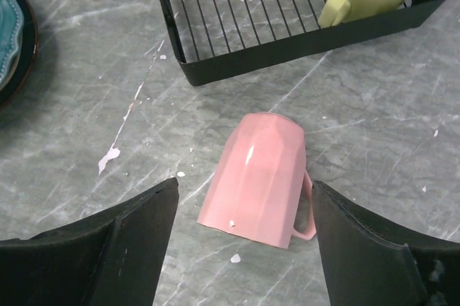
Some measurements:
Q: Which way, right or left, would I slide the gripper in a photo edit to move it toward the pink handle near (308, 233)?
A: right
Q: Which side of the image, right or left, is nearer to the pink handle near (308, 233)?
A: right
